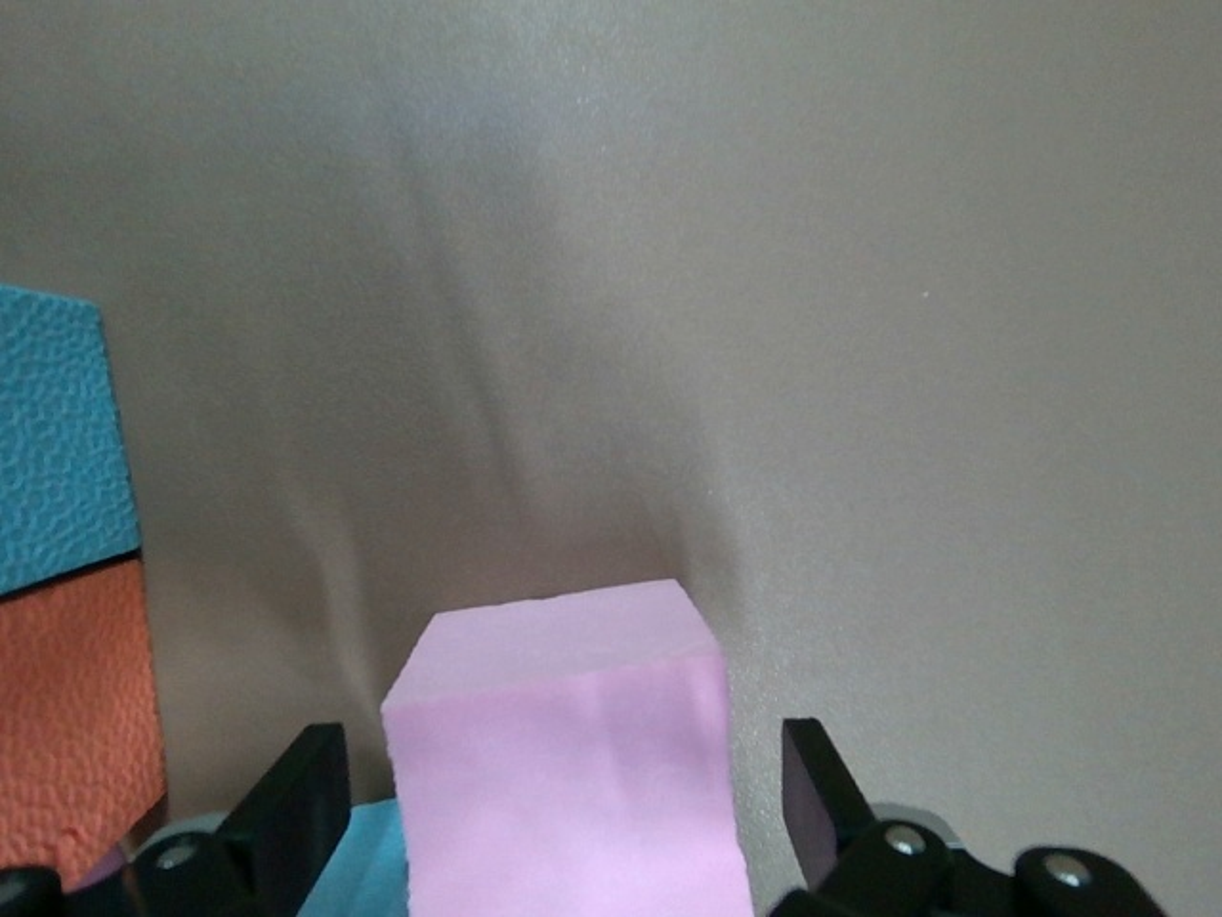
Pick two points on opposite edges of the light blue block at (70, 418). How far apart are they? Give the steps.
True span ≈ 6.2 cm
Edges: (70, 298), (70, 572)
Span in pixels = 572 - 298 = 274 px
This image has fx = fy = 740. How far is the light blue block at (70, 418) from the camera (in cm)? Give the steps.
Depth = focal length · true span / span in pixels = 740 · 6.2 / 274 = 16.7 cm
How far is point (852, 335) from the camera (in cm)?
19.4
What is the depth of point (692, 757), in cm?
13.7
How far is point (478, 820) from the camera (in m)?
0.134
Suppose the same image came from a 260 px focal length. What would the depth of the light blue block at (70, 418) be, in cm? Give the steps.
Depth = focal length · true span / span in pixels = 260 · 6.2 / 274 = 5.9 cm
